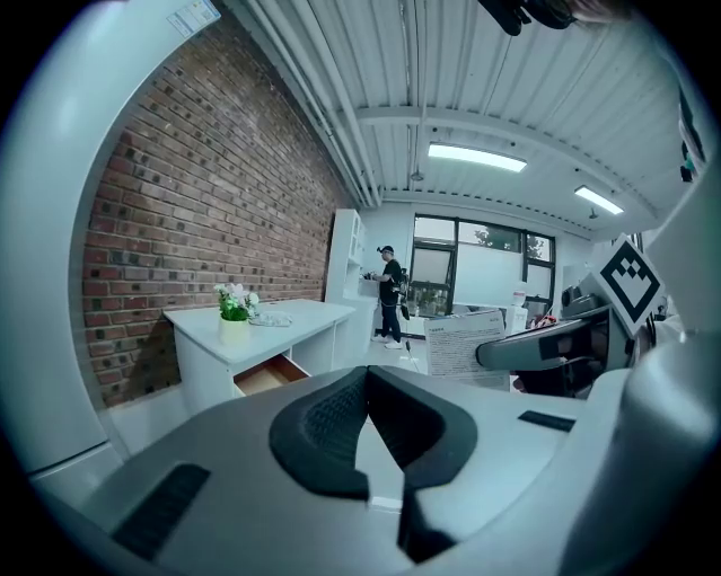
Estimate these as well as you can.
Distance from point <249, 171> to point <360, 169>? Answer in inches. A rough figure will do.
Looks like 64 inches.
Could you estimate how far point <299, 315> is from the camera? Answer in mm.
The camera is 993 millimetres from point <299, 315>.
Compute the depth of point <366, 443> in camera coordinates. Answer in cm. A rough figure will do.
Its depth is about 86 centimetres.
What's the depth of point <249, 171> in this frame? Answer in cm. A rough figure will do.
85 centimetres or so.
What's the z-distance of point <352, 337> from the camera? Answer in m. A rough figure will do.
I'd say 2.05 metres.
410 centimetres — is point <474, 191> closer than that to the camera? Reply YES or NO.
YES
